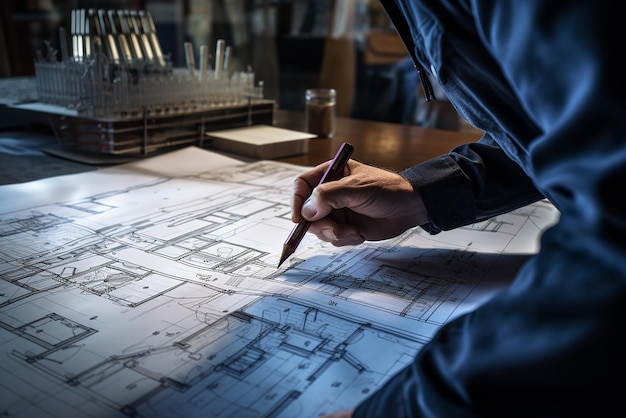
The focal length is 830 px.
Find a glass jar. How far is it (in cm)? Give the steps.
Location: (320, 112)
Endpoints: (320, 89), (321, 137)
Span in pixels = √((321 - 320)² + (137 - 89)²) = 48 px
Physical span ≈ 7.3 cm
Depth = focal length × physical span / span in pixels = 830 × 7.3 / 48 = 126.2 cm
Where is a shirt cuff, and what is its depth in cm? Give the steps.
Location: (443, 193)
Endpoints: (425, 161), (460, 225)
Span in pixels = √((460 - 425)² + (225 - 161)²) = 73 px
Physical span ≈ 7.4 cm
Depth = focal length × physical span / span in pixels = 830 × 7.4 / 73 = 84.1 cm
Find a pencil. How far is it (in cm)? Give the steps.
Location: (325, 178)
Endpoints: (278, 266), (349, 144)
Span in pixels = √((349 - 278)² + (266 - 144)²) = 141 px
Physical span ≈ 14.1 cm
Depth = focal length × physical span / span in pixels = 830 × 14.1 / 141 = 83.0 cm
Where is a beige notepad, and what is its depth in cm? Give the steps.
Location: (261, 141)
Endpoints: (207, 136), (308, 143)
Span in pixels = √((308 - 207)² + (143 - 136)²) = 101 px
Physical span ≈ 14.4 cm
Depth = focal length × physical span / span in pixels = 830 × 14.4 / 101 = 118.3 cm
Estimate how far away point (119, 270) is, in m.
0.776
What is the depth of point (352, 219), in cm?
84.5
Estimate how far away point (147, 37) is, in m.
1.365
